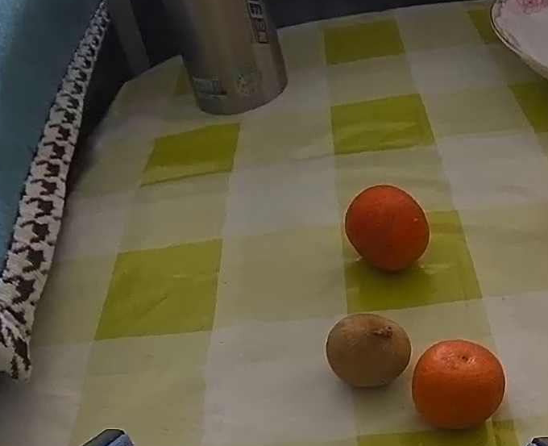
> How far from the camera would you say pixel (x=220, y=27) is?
Approximately 0.349 meters
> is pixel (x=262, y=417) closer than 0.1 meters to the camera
Nope
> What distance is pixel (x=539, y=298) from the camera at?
Approximately 0.225 meters
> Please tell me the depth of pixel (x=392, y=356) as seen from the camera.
Approximately 0.201 meters
